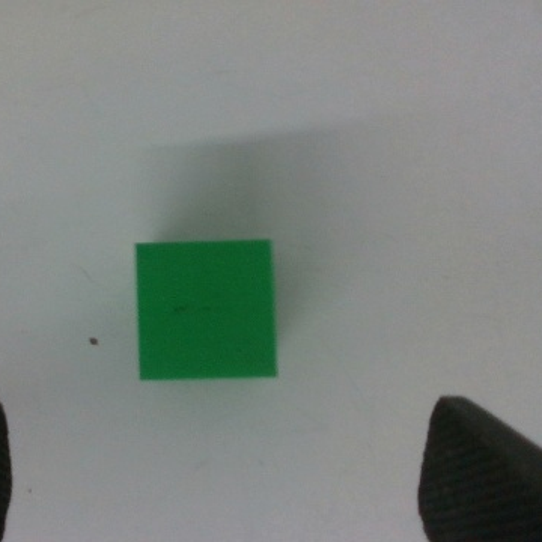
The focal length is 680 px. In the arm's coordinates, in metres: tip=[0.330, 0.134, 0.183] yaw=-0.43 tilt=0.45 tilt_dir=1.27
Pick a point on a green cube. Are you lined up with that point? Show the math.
Green cube: at (207, 310)
Spot straight below the gripper: (217, 383)
Offset right in the image ≈ -0.003 m
Offset up in the image ≈ 0.029 m
Image right, in the arm's axes = (cos(yaw), sin(yaw)) = (cos(-0.43), sin(-0.43)) = (0.909, -0.417)
Image up, in the arm's axes = (-sin(yaw), cos(yaw)) = (0.417, 0.909)
Move = offset right · image right + offset up · image up = -0.003 · (0.909, -0.417) + 0.029 · (0.417, 0.909) = (0.009, 0.028) m
New position = tip + move = (0.330, 0.134) + (0.009, 0.028) = (0.339, 0.162) m
Distance to move = √(0.009² + 0.028²) = 0.029 m
Lined up (within 0.02 m)? 0.029 ≥ 0.02, so no
